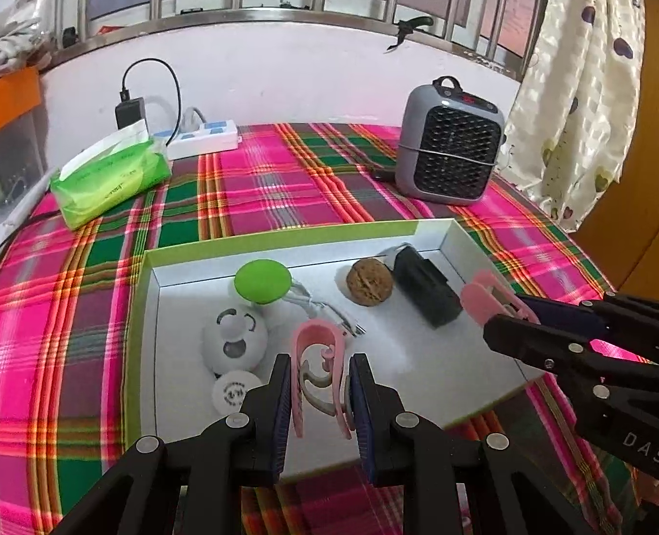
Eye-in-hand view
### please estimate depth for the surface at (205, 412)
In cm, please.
Estimated at 13.4cm.

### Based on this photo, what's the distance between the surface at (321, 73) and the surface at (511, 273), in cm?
Roughly 45.0cm.

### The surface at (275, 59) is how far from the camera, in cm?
About 41.5cm from the camera.

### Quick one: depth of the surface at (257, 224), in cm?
About 25.5cm from the camera.

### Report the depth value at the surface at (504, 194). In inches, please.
Depth: 15.8in.

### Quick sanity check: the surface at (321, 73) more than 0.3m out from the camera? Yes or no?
yes

